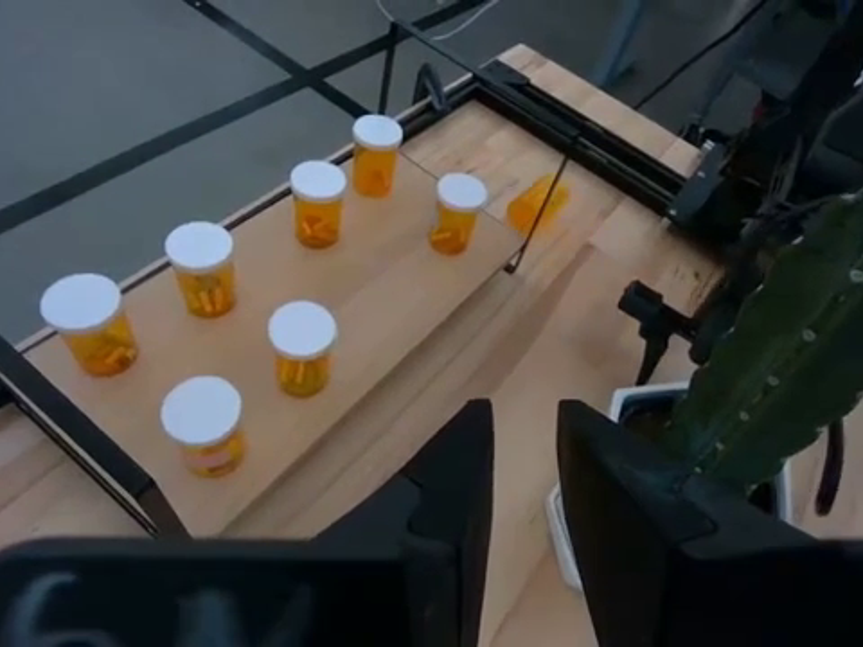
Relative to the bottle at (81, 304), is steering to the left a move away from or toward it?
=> Toward
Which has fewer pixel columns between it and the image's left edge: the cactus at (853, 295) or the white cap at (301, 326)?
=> The white cap
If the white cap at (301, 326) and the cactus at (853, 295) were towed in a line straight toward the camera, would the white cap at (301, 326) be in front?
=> No
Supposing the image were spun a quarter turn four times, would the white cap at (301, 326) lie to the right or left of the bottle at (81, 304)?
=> Right
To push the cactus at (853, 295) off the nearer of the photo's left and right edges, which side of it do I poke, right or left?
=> Left
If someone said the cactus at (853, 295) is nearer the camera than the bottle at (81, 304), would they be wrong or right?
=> Right
